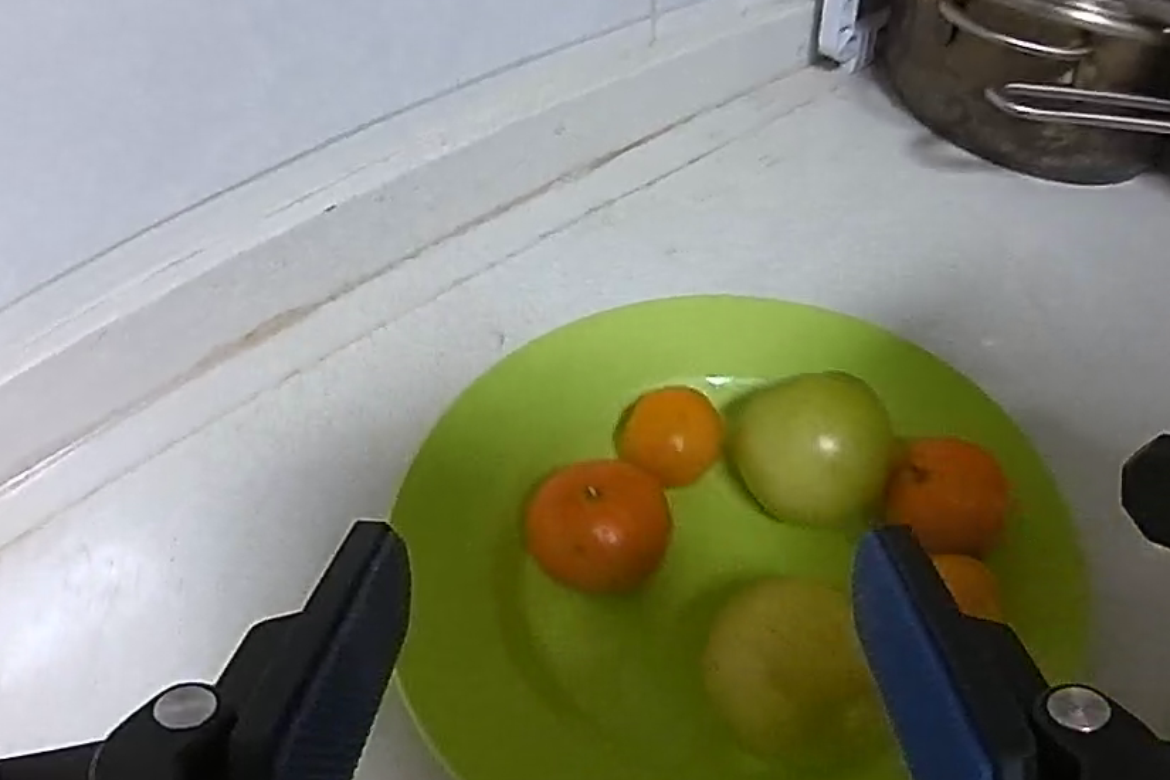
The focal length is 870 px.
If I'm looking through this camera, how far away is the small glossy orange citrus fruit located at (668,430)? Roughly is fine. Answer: 28 cm
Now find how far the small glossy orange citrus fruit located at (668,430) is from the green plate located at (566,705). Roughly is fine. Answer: 9 cm
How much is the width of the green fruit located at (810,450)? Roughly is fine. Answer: 5 cm
